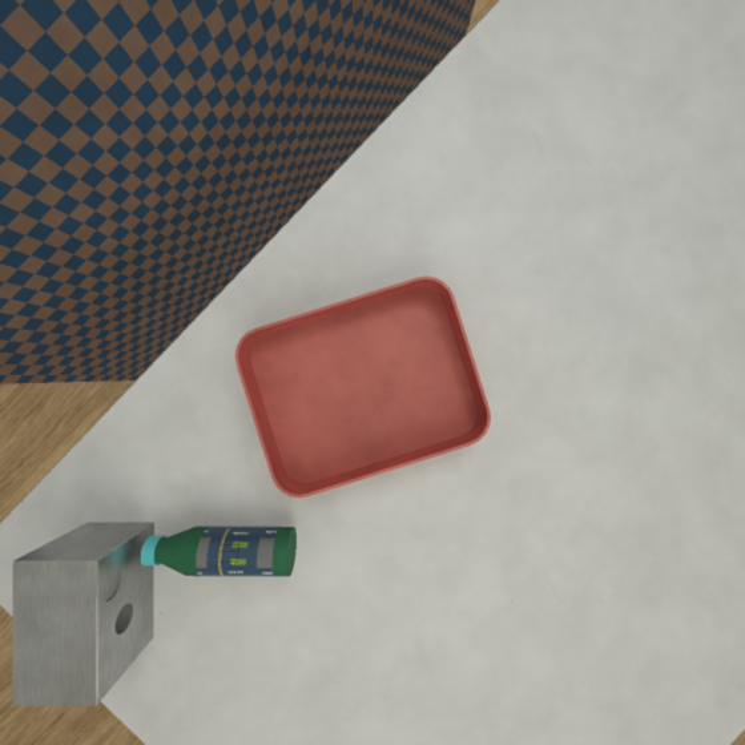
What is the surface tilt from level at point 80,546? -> 90 deg
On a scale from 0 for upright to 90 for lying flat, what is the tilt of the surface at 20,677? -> 90 deg
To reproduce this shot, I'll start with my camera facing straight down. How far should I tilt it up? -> 0 deg
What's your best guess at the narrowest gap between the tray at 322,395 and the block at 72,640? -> 163 millimeters
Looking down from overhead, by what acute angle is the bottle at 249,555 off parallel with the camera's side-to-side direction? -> 0 deg
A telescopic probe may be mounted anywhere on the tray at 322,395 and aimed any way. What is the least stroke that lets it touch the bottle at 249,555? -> 41 millimeters
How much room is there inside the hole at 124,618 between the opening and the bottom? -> 10 millimeters
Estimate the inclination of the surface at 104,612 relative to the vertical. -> 1 deg
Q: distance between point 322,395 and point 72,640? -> 326 millimeters
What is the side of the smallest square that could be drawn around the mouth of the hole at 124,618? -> 27 millimeters
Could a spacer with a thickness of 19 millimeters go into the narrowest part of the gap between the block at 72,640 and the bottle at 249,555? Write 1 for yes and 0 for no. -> 0
